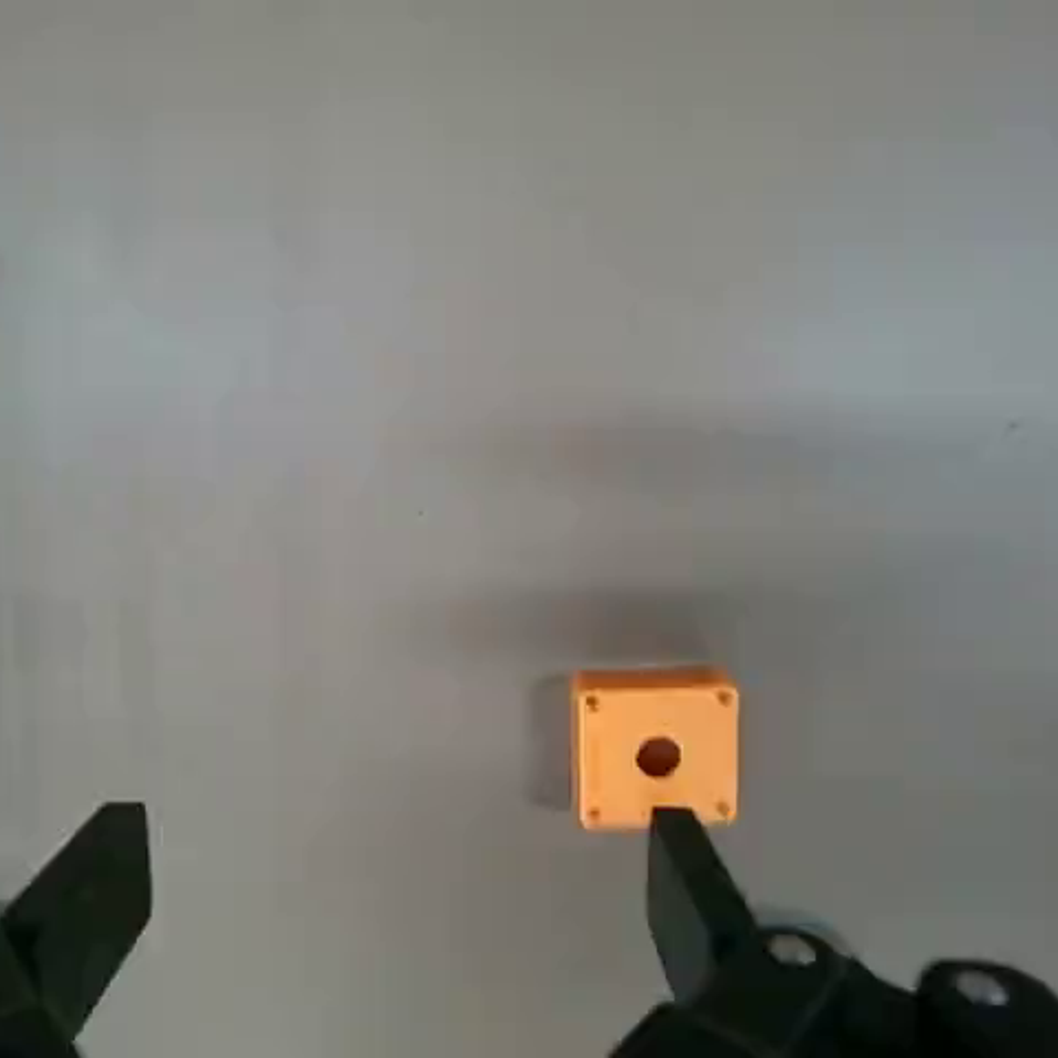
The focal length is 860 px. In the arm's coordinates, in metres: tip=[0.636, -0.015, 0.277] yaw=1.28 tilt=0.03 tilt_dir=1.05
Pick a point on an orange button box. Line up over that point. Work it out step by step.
Orange button box: at (657, 754)
Where the gripper would land: (426, 569)
Offset right in the image ≈ 0.113 m
Offset up in the image ≈ -0.089 m
Image right, in the arm's axes = (cos(yaw), sin(yaw)) = (cos(1.28), sin(1.28)) = (0.287, 0.958)
Image up, in the arm's axes = (-sin(yaw), cos(yaw)) = (-0.958, 0.287)
Move = offset right × image right + offset up × image up = 0.113 × (0.287, 0.958) + (-0.089) × (-0.958, 0.287) = (0.118, 0.083) m
Goal = tip + move = (0.636, -0.015) + (0.118, 0.083) = (0.754, 0.068) m
Length of the move = √(0.118² + 0.083²) = 0.144 m
Lined up before moving (within 0.02 m)? 0.144 ≥ 0.02, so no
